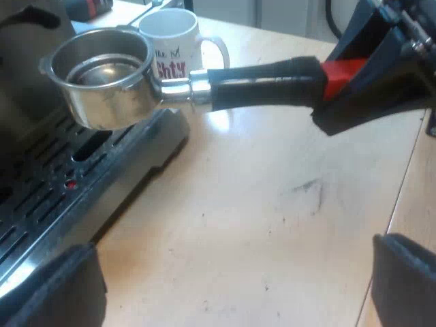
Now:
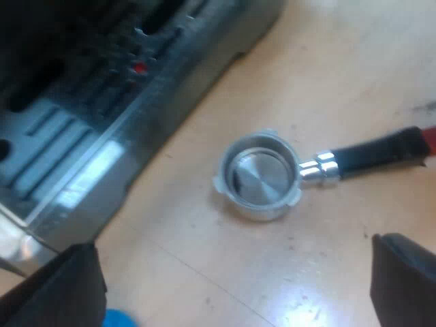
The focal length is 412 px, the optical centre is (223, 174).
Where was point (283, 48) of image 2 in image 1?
[192, 162]
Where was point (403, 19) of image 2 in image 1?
[280, 131]
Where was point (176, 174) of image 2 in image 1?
[107, 266]
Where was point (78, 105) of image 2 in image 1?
[20, 217]
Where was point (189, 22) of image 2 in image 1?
[111, 149]
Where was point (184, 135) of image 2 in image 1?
[114, 235]
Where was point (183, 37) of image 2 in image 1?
[106, 159]
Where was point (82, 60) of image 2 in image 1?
[25, 185]
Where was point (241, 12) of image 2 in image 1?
[150, 138]
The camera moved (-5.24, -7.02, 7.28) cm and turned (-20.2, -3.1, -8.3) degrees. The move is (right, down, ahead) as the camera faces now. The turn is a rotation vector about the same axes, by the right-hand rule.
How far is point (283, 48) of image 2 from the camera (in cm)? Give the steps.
Same point in image 1: (192, 162)
Lens distortion: small
Corrected for the turn = (192, 162) rotated by (20.2, 3.1, 8.3) degrees = (226, 6)
Parallax in x = 226 - 283 = -57 px
Pixels from centre = 226 - 223 = 3 px
Depth = (focal length * move right - pixels from centre * move ahead) / parallax = (412 * (-5.24) - 3 * 7.28) / (-57) = (-2158.88 - 21.84) / (-57) = -2180.72 / (-57) = 38.3 cm
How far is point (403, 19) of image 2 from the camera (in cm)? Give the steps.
Same point in image 1: (280, 131)
Lens distortion: small
Corrected for the turn = (280, 131) rotated by (20.2, 3.1, 8.3) degrees = (328, -17)
Parallax in x = 328 - 403 = -75 px
Pixels from centre = 328 - 223 = 105 px
Depth = (focal length * move right - pixels from centre * move ahead) / parallax = (412 * (-5.24) - 105 * 7.28) / (-75) = (-2158.88 - 764.4) / (-75) = -2923.28 / (-75) = 39.0 cm
